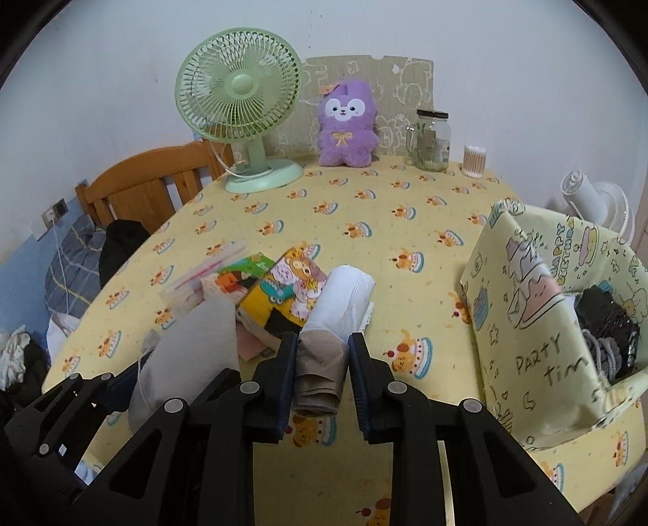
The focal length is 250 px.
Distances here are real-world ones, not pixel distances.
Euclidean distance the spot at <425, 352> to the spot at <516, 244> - 0.104m.
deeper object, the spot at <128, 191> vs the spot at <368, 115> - The spot at <128, 191>.
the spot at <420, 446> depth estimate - 0.051m.
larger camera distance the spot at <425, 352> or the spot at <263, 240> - The spot at <263, 240>.
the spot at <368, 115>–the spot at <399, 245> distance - 0.368m.
